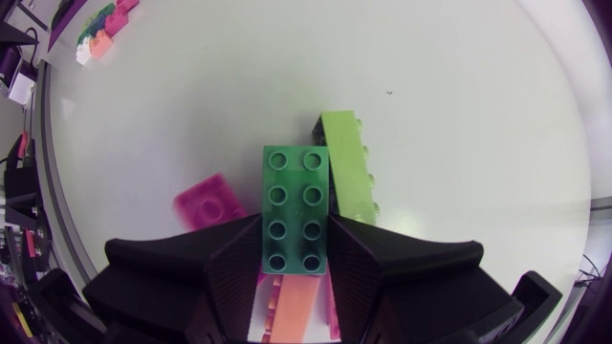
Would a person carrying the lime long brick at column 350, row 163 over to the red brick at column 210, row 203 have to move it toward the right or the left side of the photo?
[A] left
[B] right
[A]
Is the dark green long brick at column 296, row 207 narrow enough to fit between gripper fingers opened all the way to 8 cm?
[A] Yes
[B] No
[A]
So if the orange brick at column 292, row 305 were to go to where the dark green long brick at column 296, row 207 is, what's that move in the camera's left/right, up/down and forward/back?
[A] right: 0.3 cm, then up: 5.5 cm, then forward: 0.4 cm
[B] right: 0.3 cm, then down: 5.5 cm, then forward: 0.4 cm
[A]
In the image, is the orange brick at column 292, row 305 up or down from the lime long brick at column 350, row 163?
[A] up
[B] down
[B]
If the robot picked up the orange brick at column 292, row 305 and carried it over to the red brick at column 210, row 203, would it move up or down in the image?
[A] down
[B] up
[B]
